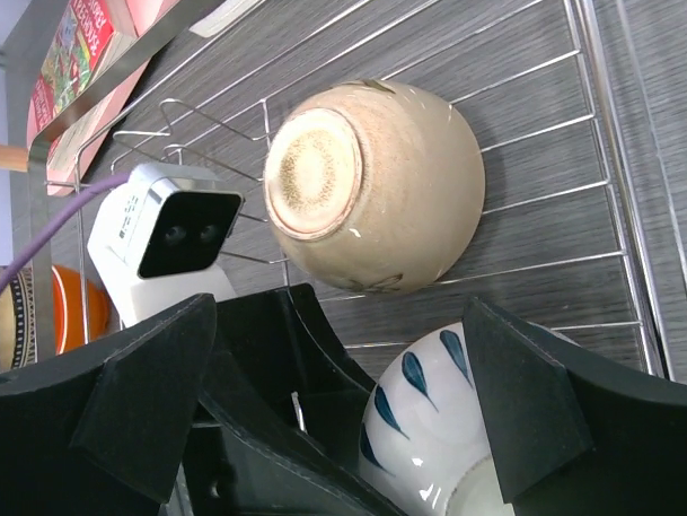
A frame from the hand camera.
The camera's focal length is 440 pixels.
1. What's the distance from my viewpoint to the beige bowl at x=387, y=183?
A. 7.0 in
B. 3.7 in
A.
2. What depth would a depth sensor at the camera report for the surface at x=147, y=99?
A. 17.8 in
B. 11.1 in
A.
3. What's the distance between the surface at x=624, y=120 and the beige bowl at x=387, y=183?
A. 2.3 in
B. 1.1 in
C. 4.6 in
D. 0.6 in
C.
